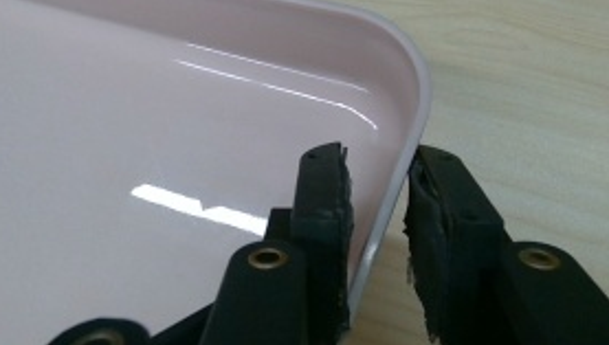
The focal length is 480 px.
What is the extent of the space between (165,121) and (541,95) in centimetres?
15.4

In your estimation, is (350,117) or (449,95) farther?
(449,95)

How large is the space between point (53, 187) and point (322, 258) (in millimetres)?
134

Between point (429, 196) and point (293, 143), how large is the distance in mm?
83

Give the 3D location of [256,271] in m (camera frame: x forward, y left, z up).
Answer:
(0.069, 0.007, -0.014)

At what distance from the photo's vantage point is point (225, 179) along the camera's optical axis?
0.165 meters

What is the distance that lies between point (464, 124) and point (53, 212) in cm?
16.3

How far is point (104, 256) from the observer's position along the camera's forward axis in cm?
16.4

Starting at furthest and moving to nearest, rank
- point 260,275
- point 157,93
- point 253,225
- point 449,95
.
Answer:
point 449,95, point 157,93, point 253,225, point 260,275

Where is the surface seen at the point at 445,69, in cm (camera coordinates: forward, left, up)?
(21.1, -6.4, 4.7)

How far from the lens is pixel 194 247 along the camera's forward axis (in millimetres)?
159

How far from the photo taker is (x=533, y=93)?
19.8 centimetres

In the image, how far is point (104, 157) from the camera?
0.575 feet

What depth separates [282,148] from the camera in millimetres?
162

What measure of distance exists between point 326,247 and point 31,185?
142mm

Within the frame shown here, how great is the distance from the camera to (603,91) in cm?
19.1

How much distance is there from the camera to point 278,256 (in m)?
0.074

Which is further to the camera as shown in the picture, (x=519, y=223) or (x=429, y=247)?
(x=519, y=223)

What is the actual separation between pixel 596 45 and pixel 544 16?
0.085 ft

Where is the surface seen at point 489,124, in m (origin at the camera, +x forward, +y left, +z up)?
(0.199, -0.079, 0.021)

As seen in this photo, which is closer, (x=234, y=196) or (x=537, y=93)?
(x=234, y=196)

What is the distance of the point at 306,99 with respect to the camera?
0.540ft

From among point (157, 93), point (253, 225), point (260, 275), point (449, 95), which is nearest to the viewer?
point (260, 275)
